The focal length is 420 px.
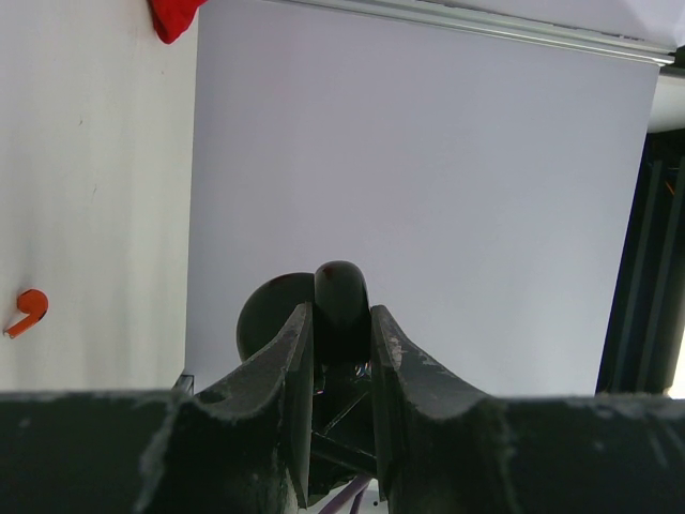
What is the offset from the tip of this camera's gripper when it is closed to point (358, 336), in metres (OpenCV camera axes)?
(0.005, 0.008, -0.010)

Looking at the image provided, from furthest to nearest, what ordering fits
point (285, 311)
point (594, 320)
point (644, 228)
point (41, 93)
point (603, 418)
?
1. point (644, 228)
2. point (594, 320)
3. point (41, 93)
4. point (285, 311)
5. point (603, 418)

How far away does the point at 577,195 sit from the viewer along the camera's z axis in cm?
87.1

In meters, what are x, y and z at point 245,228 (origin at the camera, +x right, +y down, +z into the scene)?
(-0.194, -0.051, 0.786)

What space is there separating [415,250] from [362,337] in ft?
2.337

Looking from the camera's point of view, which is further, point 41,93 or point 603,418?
point 41,93

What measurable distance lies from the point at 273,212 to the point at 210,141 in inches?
6.65

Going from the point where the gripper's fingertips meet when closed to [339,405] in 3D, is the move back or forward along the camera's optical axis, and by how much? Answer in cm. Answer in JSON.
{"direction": "forward", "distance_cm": 5.6}

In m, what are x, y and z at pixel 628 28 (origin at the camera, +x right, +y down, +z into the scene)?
(0.530, -0.431, 0.781)

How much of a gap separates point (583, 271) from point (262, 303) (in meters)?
0.917

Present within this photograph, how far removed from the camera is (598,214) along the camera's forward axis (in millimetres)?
886

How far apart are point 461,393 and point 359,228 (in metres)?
0.747

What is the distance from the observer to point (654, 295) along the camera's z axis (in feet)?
6.725

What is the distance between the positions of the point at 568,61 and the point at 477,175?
0.288 m

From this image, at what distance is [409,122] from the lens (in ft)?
2.619

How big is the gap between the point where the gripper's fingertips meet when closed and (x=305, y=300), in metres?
0.019

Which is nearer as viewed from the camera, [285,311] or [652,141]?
[285,311]

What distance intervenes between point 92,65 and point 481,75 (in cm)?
68.9

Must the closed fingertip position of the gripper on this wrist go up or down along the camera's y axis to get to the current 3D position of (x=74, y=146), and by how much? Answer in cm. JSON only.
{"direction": "up", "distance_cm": 10.2}

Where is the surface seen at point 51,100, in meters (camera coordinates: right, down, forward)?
(-0.199, -0.105, 0.277)

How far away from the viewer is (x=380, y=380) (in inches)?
4.59

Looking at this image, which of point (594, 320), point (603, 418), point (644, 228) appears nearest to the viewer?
point (603, 418)

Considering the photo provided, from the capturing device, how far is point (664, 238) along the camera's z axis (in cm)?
204.6

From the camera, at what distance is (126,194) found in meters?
0.421

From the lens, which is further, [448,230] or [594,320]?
[594,320]

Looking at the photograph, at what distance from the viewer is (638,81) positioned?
85.1 centimetres

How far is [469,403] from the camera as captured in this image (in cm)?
6.8
